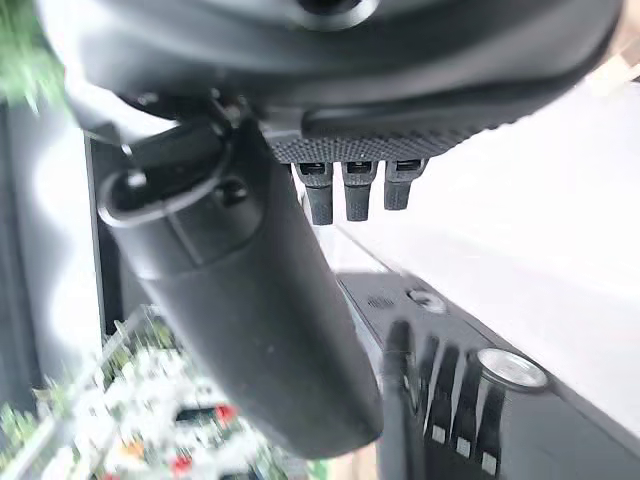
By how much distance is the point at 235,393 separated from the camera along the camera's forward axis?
0.247 ft

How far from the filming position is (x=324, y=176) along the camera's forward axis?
0.455ft

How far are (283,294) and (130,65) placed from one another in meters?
0.05

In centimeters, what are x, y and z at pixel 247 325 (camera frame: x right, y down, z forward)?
(-1.5, 1.7, 6.6)

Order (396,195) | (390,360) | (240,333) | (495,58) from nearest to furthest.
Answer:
1. (495,58)
2. (240,333)
3. (396,195)
4. (390,360)

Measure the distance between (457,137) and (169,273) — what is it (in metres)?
0.07

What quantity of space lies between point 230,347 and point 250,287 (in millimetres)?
17

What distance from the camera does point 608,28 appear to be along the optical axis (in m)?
0.04

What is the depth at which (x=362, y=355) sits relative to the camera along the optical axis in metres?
0.10

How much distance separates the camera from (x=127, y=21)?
1.66 inches

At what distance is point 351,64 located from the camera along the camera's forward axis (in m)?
0.05

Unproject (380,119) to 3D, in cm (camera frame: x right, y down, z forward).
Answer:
(1.2, -2.5, 5.8)

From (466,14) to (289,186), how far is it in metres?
0.04

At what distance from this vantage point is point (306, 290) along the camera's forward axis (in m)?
0.07

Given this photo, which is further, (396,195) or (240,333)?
(396,195)

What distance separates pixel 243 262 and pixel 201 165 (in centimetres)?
1.9

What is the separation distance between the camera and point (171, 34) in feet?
0.14

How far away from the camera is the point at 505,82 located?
0.05 m

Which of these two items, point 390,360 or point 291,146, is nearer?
point 291,146

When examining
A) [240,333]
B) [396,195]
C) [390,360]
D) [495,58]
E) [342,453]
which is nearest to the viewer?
[495,58]

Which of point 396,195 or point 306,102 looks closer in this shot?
point 306,102

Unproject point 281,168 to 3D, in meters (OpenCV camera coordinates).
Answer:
(-0.008, -0.018, 0.066)

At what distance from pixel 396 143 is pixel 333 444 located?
0.09 meters
